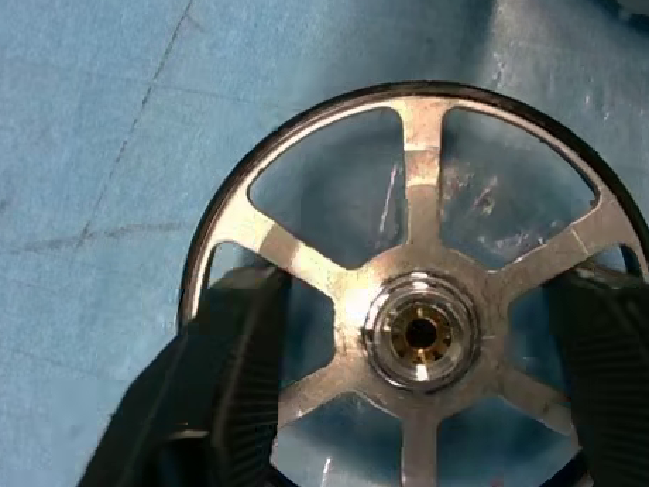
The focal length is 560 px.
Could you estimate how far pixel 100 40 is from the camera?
0.140 m

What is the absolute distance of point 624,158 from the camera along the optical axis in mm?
114

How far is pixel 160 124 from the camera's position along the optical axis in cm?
13.5

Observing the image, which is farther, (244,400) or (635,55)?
(635,55)

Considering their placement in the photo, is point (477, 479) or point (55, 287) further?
point (55, 287)

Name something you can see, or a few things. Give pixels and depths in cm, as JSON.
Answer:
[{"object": "spoked rotor", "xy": [421, 331], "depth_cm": 9.4}]

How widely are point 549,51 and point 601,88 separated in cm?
1.4

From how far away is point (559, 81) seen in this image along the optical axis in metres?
0.118

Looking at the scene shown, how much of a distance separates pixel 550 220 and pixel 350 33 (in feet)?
0.204

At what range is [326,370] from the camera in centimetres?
9.8

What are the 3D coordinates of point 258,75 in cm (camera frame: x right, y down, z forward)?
(-1.5, -3.9, 13.1)

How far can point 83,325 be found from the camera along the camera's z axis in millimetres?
136

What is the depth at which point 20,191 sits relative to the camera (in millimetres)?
142

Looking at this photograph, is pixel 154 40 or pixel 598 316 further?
pixel 154 40

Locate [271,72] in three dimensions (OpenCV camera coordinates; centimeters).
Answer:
(-1.2, -4.0, 13.0)

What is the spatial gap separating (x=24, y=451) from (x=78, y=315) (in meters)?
0.035

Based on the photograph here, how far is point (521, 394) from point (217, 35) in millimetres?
104

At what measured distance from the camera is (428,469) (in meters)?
0.094
